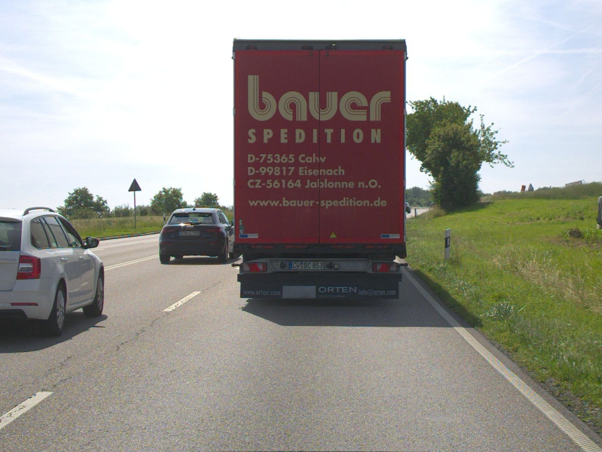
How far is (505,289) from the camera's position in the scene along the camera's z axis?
20565 millimetres

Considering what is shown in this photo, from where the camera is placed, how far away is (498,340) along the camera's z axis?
47.9ft

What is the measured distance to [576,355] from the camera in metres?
11.8

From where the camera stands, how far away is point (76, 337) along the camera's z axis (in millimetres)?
14683

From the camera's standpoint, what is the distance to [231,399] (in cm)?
1019

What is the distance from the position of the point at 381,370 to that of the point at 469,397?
1.82 m

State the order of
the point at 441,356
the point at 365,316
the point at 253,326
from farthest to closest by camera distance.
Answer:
the point at 365,316, the point at 253,326, the point at 441,356

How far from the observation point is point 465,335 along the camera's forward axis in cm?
1515

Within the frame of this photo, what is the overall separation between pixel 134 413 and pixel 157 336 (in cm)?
522

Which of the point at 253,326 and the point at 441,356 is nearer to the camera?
the point at 441,356

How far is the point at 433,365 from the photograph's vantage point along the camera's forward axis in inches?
483

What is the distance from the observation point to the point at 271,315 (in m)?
17.7

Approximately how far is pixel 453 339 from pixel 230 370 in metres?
3.75

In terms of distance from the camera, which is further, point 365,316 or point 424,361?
point 365,316

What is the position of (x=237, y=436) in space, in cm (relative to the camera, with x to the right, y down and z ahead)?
(-42, 137, 844)

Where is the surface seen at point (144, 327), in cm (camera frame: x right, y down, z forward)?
(-192, 124, 1581)

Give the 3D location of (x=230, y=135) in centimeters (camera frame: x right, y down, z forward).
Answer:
(-101, -127, 1832)

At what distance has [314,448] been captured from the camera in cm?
804

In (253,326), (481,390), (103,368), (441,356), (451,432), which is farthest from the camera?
(253,326)

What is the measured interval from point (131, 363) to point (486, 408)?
405cm

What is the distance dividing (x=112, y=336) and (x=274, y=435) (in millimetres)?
6655

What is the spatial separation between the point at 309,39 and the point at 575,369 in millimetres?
8595

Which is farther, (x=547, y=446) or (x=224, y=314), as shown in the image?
(x=224, y=314)
